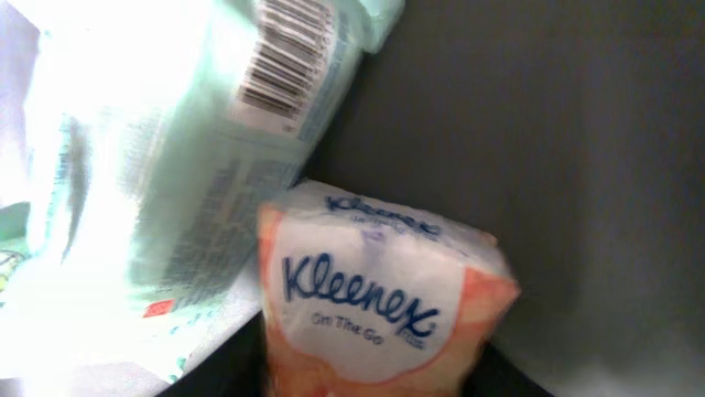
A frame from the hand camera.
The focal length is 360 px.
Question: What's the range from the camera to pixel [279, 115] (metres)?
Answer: about 0.066 m

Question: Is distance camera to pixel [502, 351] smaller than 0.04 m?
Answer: no

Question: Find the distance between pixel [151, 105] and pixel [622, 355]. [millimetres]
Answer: about 110 mm

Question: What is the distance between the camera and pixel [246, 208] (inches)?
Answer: about 2.9 in

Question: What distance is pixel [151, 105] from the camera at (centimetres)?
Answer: about 5.7 cm

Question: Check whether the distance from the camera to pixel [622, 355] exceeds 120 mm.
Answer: no

